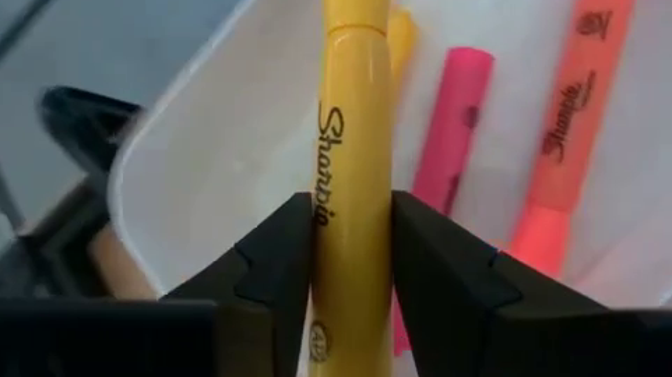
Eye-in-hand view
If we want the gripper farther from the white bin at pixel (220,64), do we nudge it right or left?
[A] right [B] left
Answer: A
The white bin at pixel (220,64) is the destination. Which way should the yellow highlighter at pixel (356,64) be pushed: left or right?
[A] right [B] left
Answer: B
